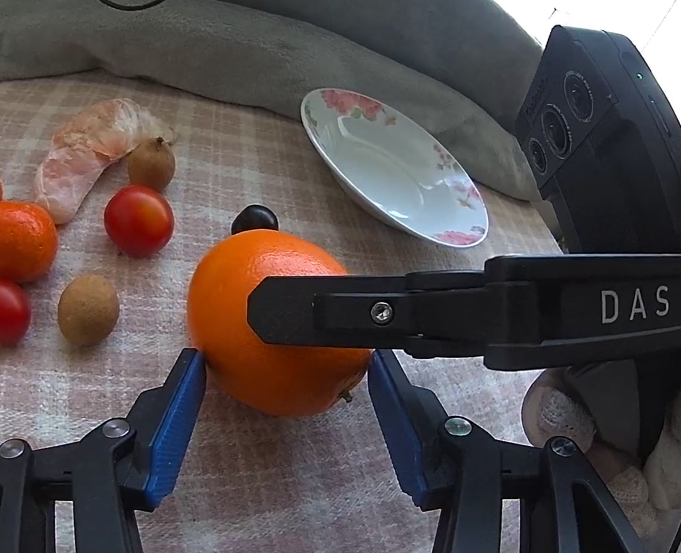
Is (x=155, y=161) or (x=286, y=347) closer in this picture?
(x=286, y=347)

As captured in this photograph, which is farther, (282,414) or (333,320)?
(282,414)

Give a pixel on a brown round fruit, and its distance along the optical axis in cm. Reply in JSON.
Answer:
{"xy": [87, 300], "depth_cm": 11.2}

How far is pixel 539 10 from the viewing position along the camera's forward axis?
40.49 inches

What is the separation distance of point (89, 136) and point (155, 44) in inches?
4.08

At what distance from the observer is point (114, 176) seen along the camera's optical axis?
17.1cm

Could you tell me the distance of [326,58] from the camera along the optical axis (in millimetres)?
277

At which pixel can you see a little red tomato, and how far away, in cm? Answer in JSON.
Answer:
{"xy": [3, 312], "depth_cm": 9.1}

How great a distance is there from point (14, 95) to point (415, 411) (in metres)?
0.288

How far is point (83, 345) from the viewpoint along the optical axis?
4.56 inches

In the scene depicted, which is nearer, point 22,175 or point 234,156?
point 22,175

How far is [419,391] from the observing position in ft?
0.315

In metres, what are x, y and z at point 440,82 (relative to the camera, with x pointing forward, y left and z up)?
(0.355, -0.115, 0.206)

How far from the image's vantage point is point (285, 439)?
0.467 ft

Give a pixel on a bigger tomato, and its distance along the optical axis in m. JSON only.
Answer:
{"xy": [138, 219], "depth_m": 0.140}

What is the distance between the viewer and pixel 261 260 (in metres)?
0.117

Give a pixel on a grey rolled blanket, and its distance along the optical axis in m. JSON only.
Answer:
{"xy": [52, 34], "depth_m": 0.156}

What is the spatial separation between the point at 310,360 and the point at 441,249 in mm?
216

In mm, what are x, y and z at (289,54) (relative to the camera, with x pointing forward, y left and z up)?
(253, 35, 174)

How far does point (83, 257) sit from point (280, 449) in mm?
121

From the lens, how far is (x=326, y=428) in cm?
15.5
